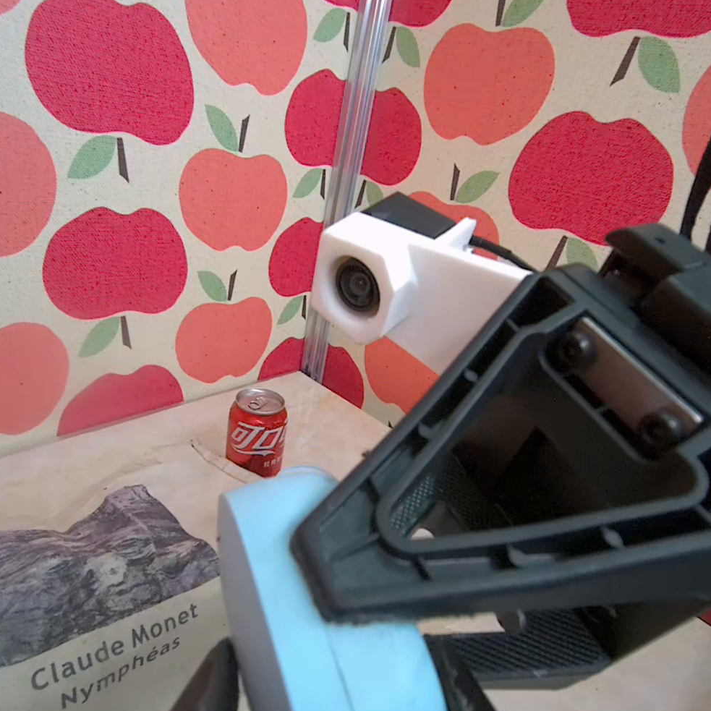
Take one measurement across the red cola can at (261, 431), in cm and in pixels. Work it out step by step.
Actual size ≈ 6.0 cm
Opposite edges: (228, 429), (284, 434)
Size in the image = sqrt((284 - 228)^2 + (434 - 429)^2) = 56 px
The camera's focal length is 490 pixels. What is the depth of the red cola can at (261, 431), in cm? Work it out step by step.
Depth = focal length * actual size / size in the image = 490 * 6.0 / 56 = 52.5 cm
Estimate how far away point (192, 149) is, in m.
0.640
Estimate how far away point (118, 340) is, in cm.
65.7
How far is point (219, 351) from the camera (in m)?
0.796
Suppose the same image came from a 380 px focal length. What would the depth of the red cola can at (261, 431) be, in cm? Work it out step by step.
Depth = focal length * actual size / size in the image = 380 * 6.0 / 56 = 40.7 cm
